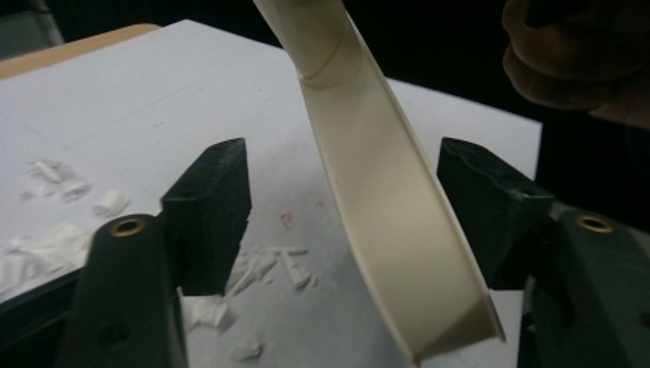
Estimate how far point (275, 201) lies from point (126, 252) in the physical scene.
174 mm.
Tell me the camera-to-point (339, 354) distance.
167 mm.
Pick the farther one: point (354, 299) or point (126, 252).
Point (354, 299).
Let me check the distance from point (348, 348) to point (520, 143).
269 mm.
